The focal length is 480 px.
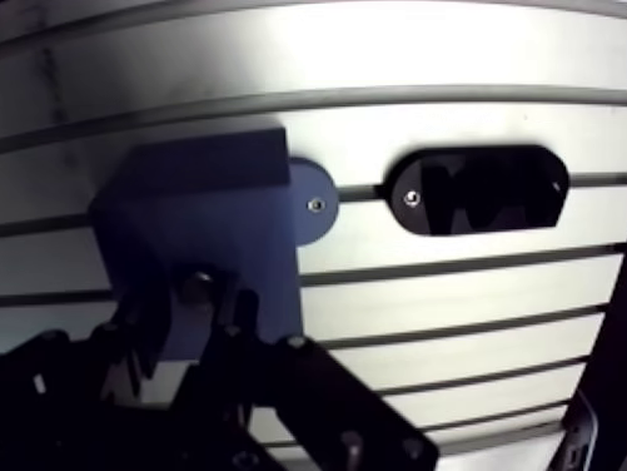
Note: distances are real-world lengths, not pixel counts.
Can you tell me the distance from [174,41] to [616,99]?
0.785 ft

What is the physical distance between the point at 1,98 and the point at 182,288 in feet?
0.470

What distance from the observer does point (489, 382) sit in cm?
32.1

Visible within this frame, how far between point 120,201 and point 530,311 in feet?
0.836

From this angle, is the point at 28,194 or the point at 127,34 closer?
the point at 127,34

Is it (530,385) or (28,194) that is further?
(530,385)

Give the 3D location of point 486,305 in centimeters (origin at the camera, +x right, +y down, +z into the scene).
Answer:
(10.8, 4.2, 28.4)

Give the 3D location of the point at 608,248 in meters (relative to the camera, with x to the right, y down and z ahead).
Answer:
(0.198, 0.007, 0.277)

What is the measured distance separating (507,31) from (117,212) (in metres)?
0.193

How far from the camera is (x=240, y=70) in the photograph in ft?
0.678

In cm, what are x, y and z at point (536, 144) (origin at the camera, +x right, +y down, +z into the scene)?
(11.9, -4.9, 23.4)

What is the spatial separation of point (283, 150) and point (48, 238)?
148mm

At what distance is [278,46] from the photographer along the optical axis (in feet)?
0.666

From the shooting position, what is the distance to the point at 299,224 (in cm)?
23.6

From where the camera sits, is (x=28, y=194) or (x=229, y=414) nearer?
(x=229, y=414)

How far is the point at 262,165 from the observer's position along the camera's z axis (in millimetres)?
180

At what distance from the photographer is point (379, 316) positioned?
0.922ft

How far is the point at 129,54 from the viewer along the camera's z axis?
0.648 ft

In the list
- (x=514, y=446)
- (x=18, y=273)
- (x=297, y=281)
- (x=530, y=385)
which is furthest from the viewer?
(x=514, y=446)

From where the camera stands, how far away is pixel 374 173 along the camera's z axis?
236 millimetres

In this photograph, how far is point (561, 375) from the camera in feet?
1.071

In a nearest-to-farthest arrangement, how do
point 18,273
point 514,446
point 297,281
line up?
point 297,281 → point 18,273 → point 514,446

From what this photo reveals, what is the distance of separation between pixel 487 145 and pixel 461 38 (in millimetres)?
57
